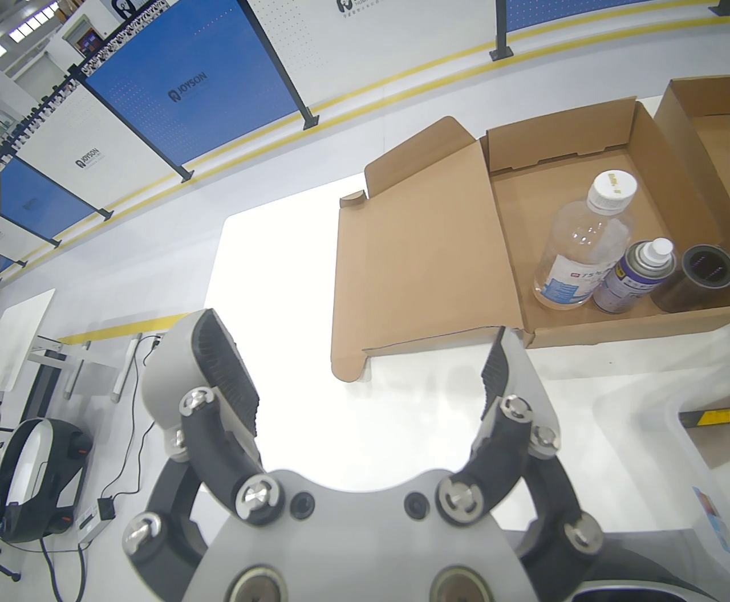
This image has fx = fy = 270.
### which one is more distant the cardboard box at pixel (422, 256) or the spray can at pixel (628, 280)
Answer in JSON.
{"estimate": "cardboard box"}

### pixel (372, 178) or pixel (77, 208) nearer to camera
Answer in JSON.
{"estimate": "pixel (372, 178)"}

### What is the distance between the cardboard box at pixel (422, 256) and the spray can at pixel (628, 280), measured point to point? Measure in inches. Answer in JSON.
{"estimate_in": 9.1}

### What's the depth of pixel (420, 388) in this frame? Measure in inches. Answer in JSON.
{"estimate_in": 14.5}

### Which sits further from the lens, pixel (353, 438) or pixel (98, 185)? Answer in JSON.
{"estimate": "pixel (98, 185)"}

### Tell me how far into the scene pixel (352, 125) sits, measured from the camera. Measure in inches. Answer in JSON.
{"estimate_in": 78.8}

